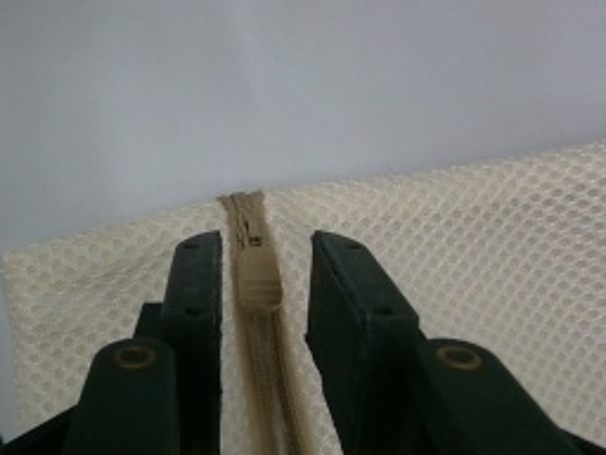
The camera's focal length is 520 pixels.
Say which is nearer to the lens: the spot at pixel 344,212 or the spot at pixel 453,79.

The spot at pixel 344,212.

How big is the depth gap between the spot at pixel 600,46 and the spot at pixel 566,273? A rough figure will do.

4 cm.

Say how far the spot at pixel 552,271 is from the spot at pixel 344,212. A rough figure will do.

6 cm.

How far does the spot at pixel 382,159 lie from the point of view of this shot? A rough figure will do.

17 cm.

